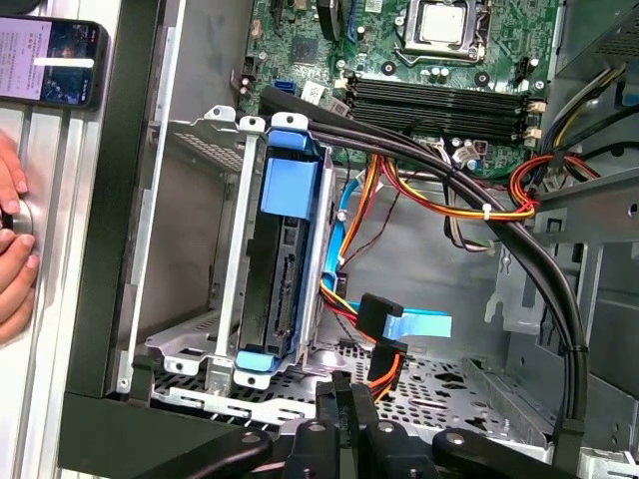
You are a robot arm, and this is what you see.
[request] Tell me if the disk at <285, 259> is nearer to the camera than 430 millimetres.
[reply] yep
[request] Tell me if the point at <303, 218> is nearer to the camera than 90 millimetres.
[reply] nope
[request] Tell me if the point at <450, 154> is nearer to the camera than 500 millimetres.
[reply] yep
[request] Tell me if the point at <318, 238> is nearer to the camera than 100 millimetres.
[reply] nope
